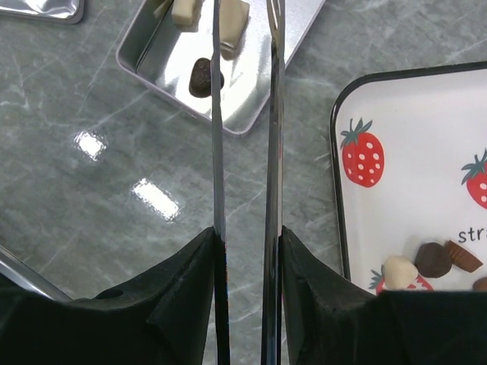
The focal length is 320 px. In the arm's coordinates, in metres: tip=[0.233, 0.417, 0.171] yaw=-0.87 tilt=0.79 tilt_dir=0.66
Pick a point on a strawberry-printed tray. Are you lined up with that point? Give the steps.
Strawberry-printed tray: pixel (423, 139)
Where the gripper would land if lowered straight down: (248, 201)
Gap right in the image ≈ 0.167 m
Gap up in the image ≈ 0.060 m
Image right, in the arm's axes = (cos(yaw), sin(yaw)) = (cos(-0.87), sin(-0.87)) = (0.645, -0.764)
Image up, in the arm's axes = (-sin(yaw), cos(yaw)) = (0.764, 0.645)
Move = gap right * image right + gap up * image up = 0.167 * (0.645, -0.764) + 0.060 * (0.764, 0.645) = (0.154, -0.089) m
New position = tip + move = (0.233, 0.417) + (0.154, -0.089) = (0.387, 0.328) m
Distance to move = sqrt(0.154^2 + (-0.089)^2) = 0.178 m
Lined up (within 0.02 m)? 0.178 >= 0.02, so no
